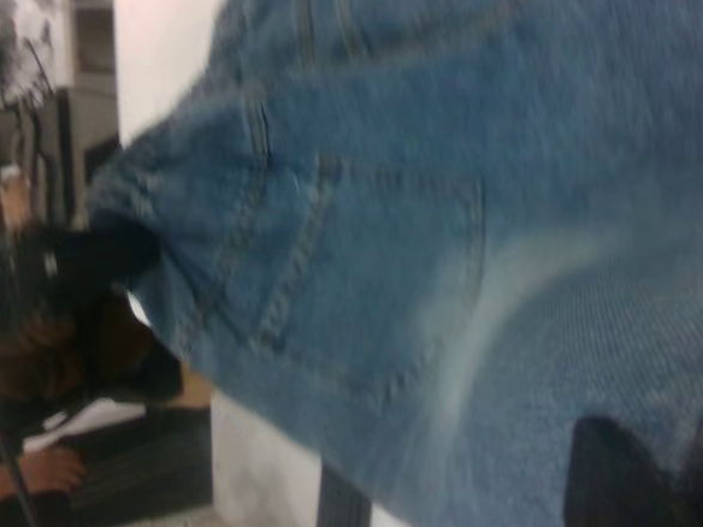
Between the point at (45, 159) and the point at (179, 54), the one more in the foreground is the point at (179, 54).
Comparing the point at (160, 60) and the point at (59, 88), the smaller distance from the camera belongs to the point at (160, 60).
The distance from the camera to the point at (52, 71) minus the distance to the point at (136, 4) comes out to 0.84 m.
The point at (69, 75) lies at roughly 1.53 m from the camera.
